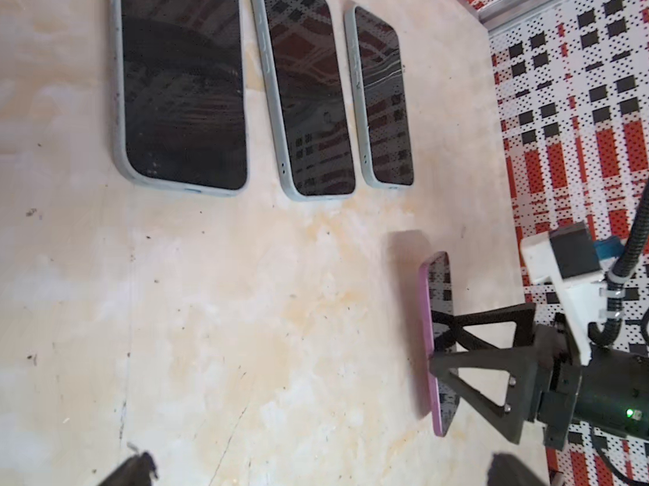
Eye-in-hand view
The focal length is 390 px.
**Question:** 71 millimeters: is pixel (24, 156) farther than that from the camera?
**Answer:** Yes.

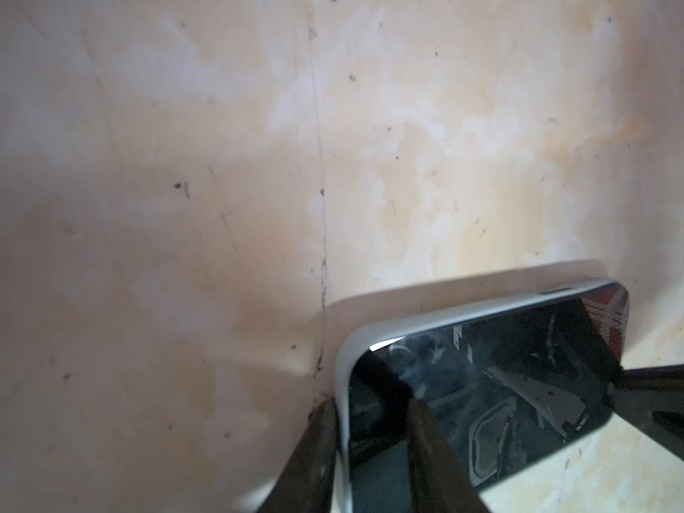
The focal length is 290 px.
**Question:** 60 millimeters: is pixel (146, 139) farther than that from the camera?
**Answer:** Yes.

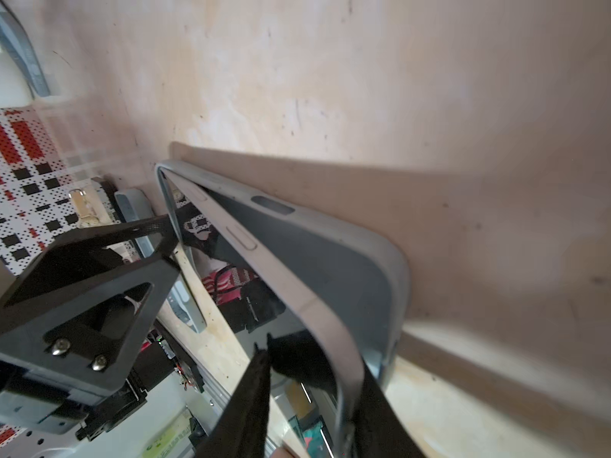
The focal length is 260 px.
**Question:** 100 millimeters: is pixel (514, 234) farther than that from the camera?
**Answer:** No.

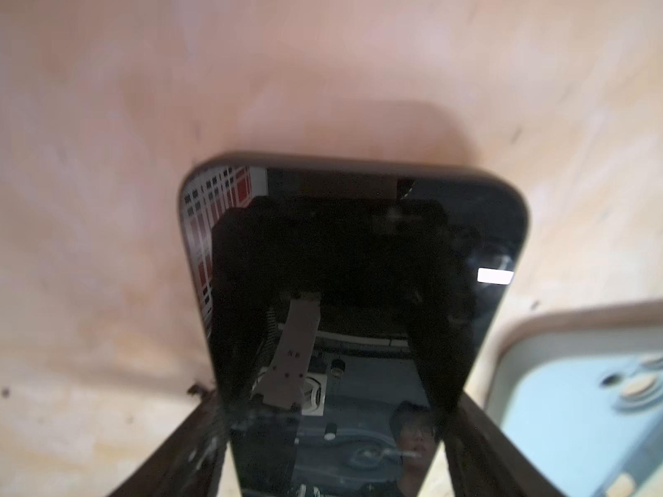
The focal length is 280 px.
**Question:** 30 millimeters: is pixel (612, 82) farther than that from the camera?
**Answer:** Yes.

